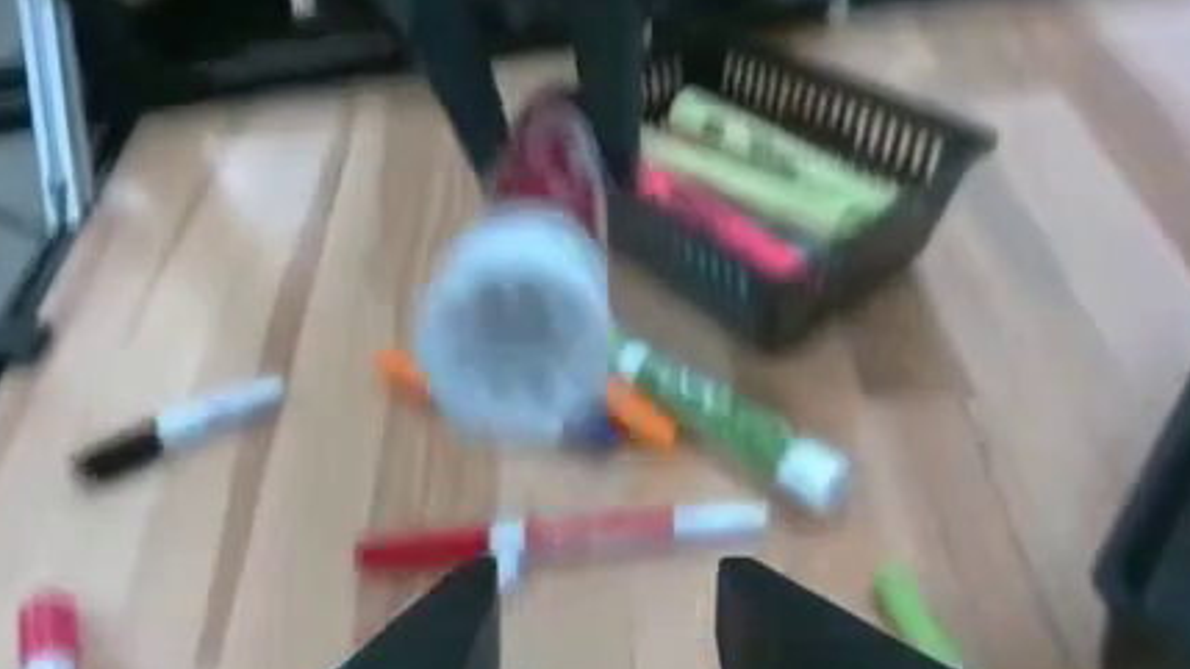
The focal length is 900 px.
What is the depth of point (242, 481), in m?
0.339
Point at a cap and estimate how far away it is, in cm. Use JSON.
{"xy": [811, 467], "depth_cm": 28.2}
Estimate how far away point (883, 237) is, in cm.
31.9
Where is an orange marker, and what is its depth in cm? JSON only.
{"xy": [633, 409], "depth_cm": 31.8}
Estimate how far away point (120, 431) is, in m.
0.368
